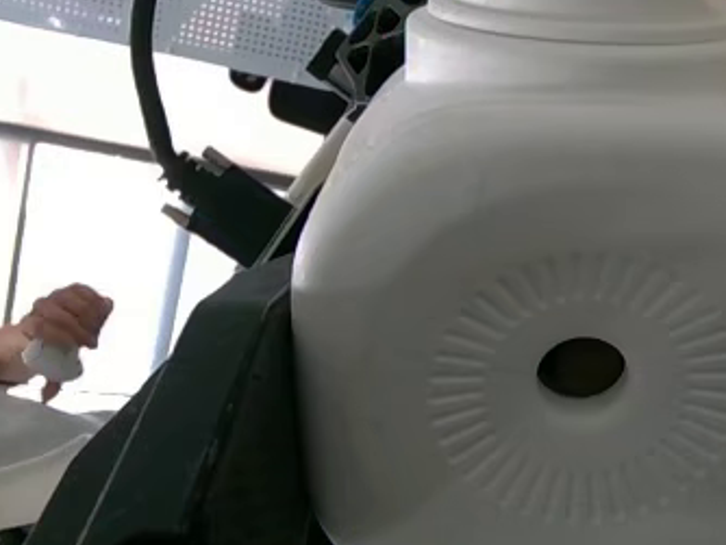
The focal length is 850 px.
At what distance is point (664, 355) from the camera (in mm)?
76

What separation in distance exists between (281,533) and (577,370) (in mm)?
31

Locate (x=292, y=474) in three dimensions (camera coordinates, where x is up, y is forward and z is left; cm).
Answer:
(-1.9, 8.6, 0.6)

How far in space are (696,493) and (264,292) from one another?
0.047 metres

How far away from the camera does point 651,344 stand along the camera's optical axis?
0.250 ft

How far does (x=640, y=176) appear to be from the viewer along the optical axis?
68 mm

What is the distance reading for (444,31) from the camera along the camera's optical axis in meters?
0.076

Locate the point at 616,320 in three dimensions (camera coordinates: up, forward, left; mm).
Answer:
(-5, 76, -23)

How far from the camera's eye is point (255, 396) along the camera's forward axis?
0.076 meters

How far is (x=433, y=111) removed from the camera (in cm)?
7.4

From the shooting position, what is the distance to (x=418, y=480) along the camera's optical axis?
8.4cm

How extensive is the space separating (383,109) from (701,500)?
0.161ft

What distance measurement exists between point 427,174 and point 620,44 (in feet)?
0.067

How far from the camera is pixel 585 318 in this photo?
0.250 ft

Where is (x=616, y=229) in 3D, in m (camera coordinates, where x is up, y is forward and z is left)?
(0.004, 0.071, -0.022)

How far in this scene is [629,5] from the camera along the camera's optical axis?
0.231ft

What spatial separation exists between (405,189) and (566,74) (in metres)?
0.017
